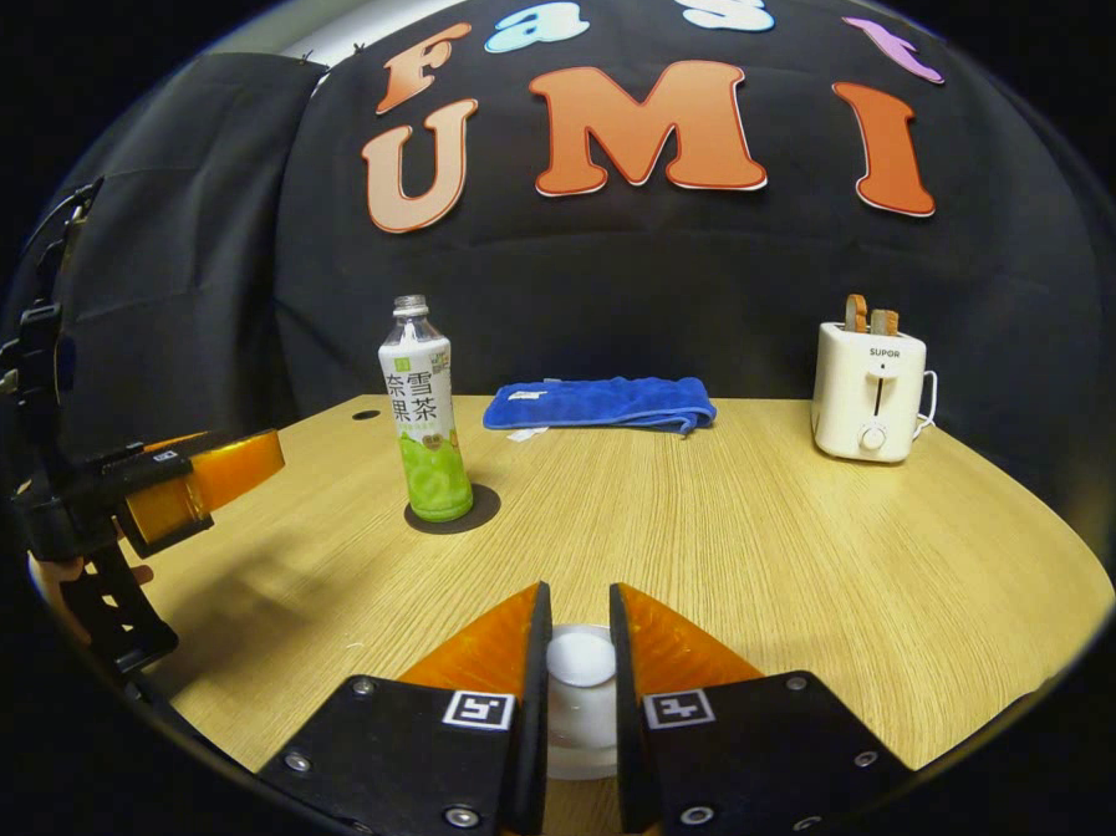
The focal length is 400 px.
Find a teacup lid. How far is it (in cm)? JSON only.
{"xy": [581, 659], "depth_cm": 10.1}
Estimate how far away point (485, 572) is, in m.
0.262
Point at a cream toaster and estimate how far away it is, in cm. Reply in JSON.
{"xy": [870, 390], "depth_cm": 35.9}
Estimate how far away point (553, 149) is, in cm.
53.1
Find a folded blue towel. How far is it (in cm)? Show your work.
Pixel: (600, 404)
Edges: (489, 406), (713, 406)
Size in pixels = 713 - 489 = 224 px
Actual size: about 36.5 cm
Distance = focal length * actual size / size in pixels = 400 * 36.5 / 224 = 65.2 cm
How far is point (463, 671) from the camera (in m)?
0.085
